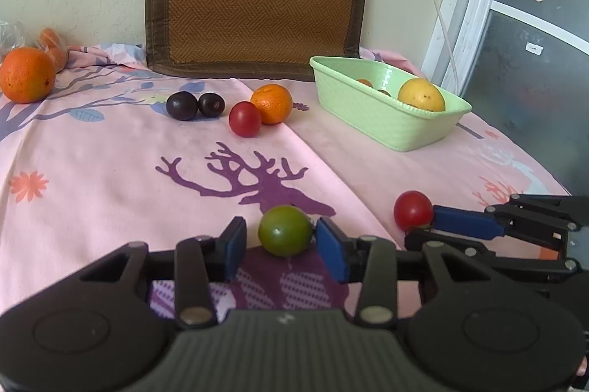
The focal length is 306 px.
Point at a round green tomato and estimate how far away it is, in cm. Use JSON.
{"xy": [284, 230], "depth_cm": 14.6}
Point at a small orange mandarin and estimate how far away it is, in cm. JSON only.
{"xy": [272, 103], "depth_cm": 27.7}
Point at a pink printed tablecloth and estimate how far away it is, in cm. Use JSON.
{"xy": [94, 191], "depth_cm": 16.6}
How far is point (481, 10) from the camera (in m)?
0.532
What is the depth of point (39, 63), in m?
0.230
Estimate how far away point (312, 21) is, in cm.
50.2
